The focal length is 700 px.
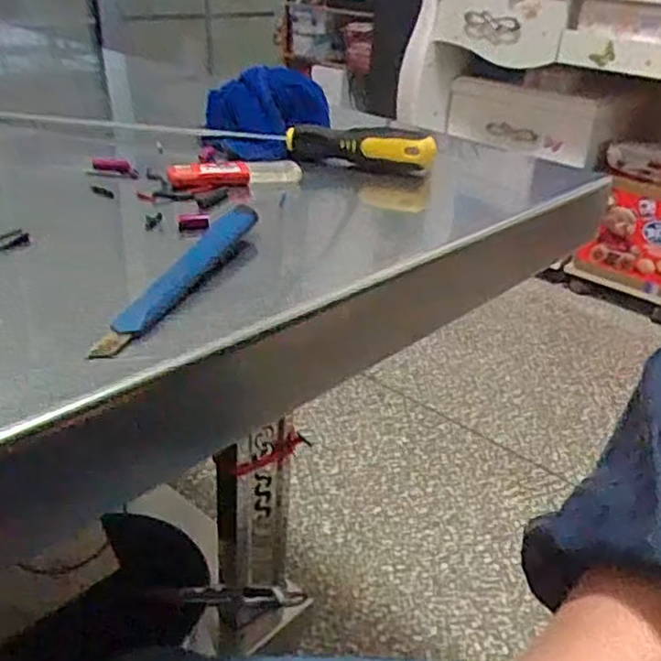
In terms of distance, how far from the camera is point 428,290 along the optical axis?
378 millimetres

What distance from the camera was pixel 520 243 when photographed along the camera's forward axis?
1.433 feet

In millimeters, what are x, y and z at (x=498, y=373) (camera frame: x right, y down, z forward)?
(375, 95, 1554)

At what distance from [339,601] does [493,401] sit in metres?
0.62

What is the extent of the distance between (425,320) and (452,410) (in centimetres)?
105.8

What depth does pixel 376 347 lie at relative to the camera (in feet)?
1.19

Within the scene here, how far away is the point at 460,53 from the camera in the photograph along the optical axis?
6.559 ft

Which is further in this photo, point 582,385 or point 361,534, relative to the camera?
point 582,385

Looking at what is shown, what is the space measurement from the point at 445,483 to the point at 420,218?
787 millimetres

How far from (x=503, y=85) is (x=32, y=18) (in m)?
1.25

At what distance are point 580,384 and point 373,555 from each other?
725mm

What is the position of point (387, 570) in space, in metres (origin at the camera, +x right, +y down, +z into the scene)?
(0.086, 0.361, 1.044)

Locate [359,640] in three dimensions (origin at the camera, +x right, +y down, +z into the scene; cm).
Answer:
(3.9, 41.9, 94.0)

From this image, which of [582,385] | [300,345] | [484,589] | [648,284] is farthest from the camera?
[648,284]

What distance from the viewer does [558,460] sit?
1299mm

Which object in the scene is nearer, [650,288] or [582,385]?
[582,385]

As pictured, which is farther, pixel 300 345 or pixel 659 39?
pixel 659 39

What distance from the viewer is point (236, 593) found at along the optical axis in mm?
696

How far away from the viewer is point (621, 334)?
5.859 feet

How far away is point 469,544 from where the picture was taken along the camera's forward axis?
110.1 cm

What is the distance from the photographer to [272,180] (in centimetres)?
46.0

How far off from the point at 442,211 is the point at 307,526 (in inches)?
28.04

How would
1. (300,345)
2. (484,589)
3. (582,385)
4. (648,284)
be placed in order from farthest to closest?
1. (648,284)
2. (582,385)
3. (484,589)
4. (300,345)
